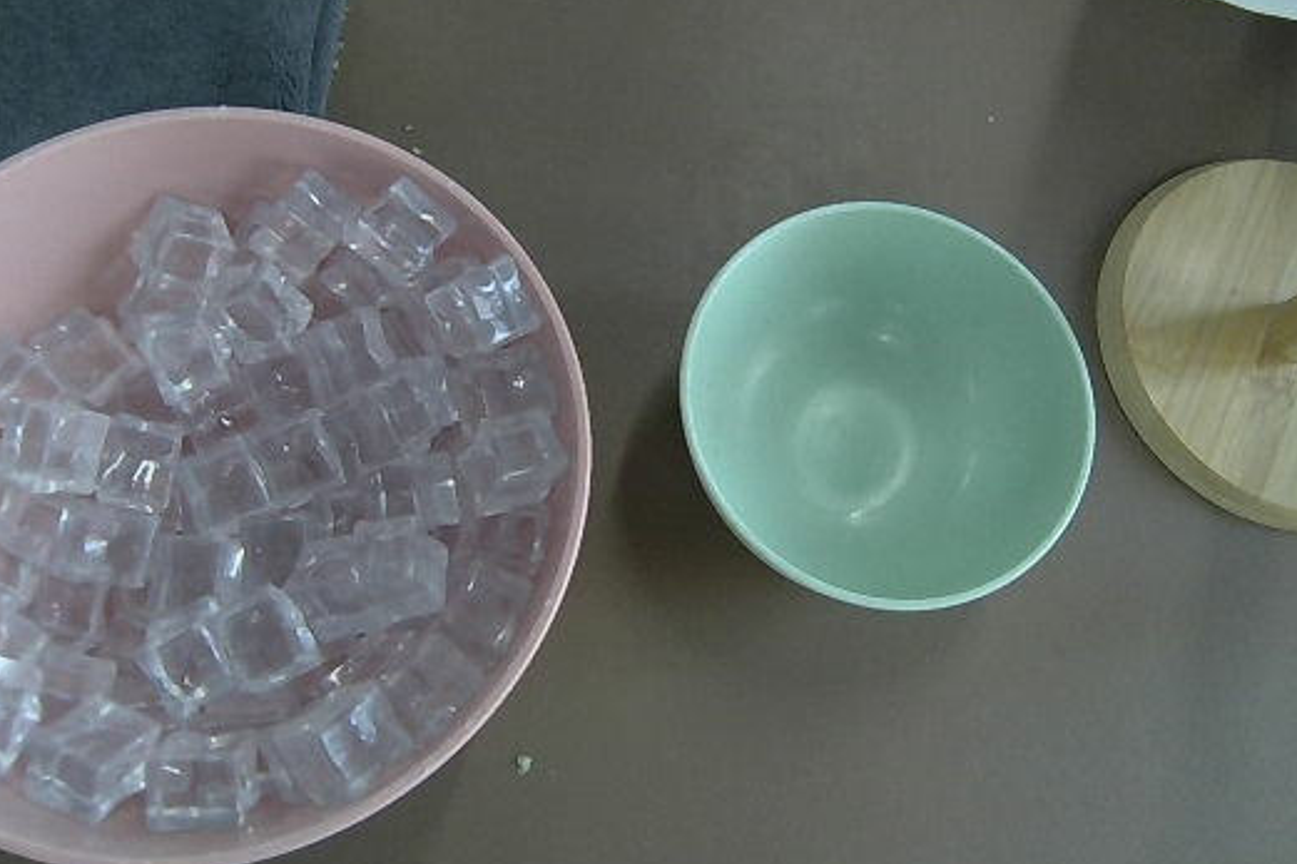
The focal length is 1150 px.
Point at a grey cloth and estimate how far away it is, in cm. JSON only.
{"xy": [105, 21], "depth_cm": 41.9}
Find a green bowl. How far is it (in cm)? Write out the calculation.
Position in the image: (884, 394)
Endpoints: (683, 405), (1091, 405)
Apparent size = 1091 − 683 = 408 px
True size ≈ 13.3 cm
Distance from the camera = focal length × true size ÷ apparent size = 1150 × 13.3 ÷ 408 = 37.5 cm
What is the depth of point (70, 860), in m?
0.262
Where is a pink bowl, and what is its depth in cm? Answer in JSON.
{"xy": [23, 245], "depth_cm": 32.7}
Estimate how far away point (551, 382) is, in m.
0.315
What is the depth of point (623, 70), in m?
0.451
